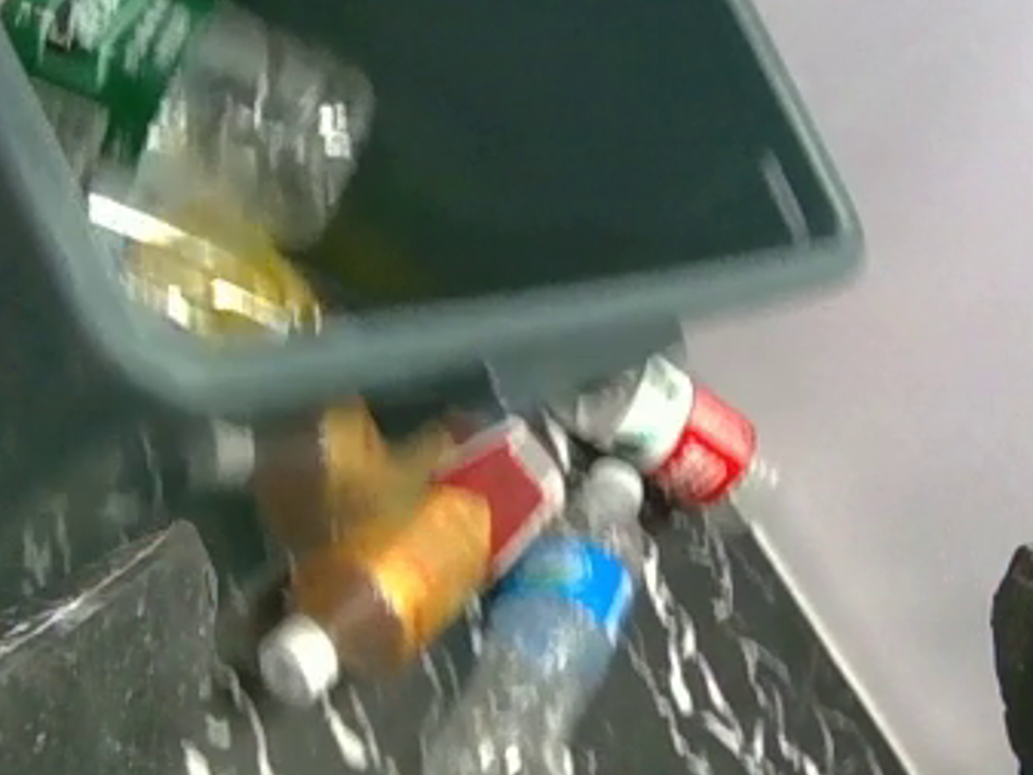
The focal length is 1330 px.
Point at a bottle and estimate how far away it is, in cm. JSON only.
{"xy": [495, 761], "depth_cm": 63.8}
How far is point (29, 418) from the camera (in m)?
0.270
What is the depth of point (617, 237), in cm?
47.5
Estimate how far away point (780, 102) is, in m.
0.432
